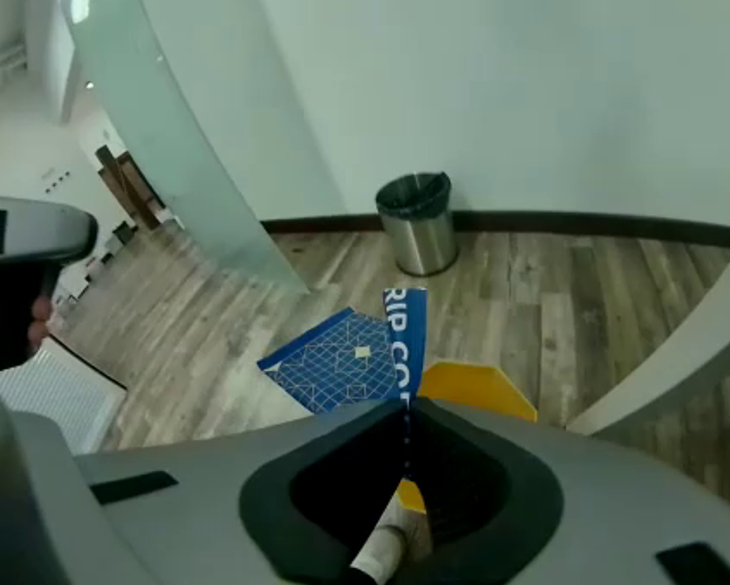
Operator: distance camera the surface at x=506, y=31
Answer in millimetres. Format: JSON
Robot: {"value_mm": 412}
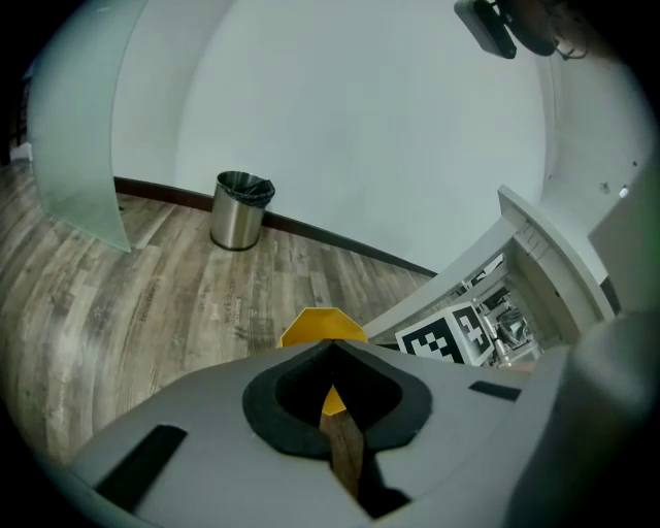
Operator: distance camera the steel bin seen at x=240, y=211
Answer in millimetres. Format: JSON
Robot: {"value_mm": 552}
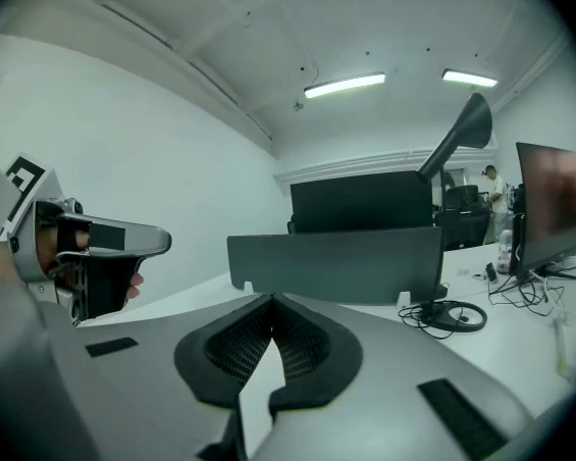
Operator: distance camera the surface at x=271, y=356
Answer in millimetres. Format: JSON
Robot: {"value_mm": 308}
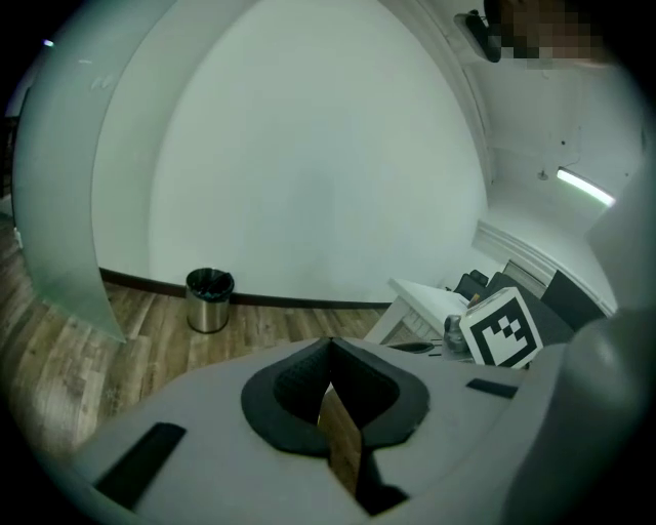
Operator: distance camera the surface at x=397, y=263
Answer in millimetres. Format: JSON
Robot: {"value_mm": 1601}
